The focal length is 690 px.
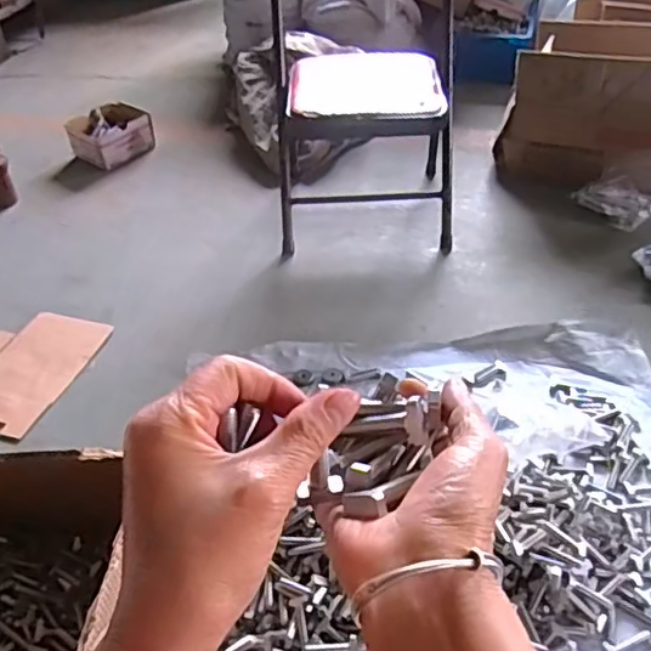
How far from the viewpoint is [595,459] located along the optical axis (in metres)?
0.906

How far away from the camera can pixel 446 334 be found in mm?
1135

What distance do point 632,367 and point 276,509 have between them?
913 mm

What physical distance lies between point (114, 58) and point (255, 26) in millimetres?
500

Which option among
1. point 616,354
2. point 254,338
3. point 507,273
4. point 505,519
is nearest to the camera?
point 505,519

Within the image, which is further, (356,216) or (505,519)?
(356,216)

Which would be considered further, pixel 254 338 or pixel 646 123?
pixel 646 123

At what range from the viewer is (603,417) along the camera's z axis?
0.951 m

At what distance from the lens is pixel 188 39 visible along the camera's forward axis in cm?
227.0

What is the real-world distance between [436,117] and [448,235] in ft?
0.789

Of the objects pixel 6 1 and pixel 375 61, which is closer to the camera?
pixel 375 61

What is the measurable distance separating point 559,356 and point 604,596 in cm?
39.8

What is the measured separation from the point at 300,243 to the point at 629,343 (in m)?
0.626

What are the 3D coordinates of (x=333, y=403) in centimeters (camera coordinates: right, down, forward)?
(0.3, 3.1, 27.6)

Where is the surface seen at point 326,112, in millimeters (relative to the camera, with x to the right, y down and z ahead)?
(1, -365, 1179)

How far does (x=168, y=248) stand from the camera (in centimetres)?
134.4

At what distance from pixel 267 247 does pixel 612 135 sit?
0.723 meters

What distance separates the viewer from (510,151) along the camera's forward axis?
4.935 feet

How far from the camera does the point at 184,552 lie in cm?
23.6

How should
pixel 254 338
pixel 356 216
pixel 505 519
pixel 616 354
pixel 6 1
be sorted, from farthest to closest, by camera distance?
pixel 6 1 → pixel 356 216 → pixel 254 338 → pixel 616 354 → pixel 505 519

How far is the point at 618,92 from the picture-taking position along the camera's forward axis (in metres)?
1.325

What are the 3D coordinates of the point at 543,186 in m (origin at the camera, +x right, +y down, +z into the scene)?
(0.461, -0.294, 1.445)

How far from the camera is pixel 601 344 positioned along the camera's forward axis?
1056mm
